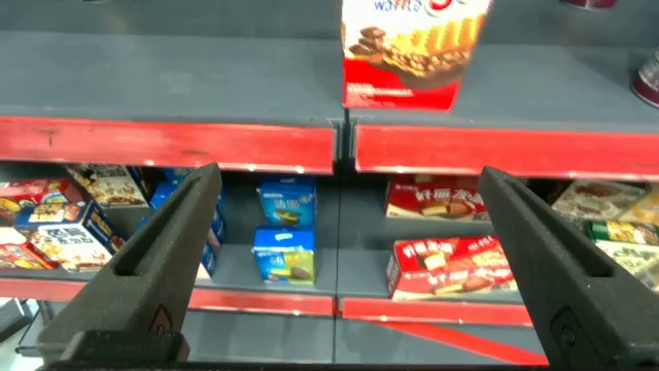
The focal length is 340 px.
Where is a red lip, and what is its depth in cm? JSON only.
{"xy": [165, 139], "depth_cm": 30.1}
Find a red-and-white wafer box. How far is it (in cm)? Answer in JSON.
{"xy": [409, 52], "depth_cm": 25.1}
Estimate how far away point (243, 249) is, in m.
0.626
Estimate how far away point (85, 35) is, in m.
0.388
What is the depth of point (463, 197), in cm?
63.5
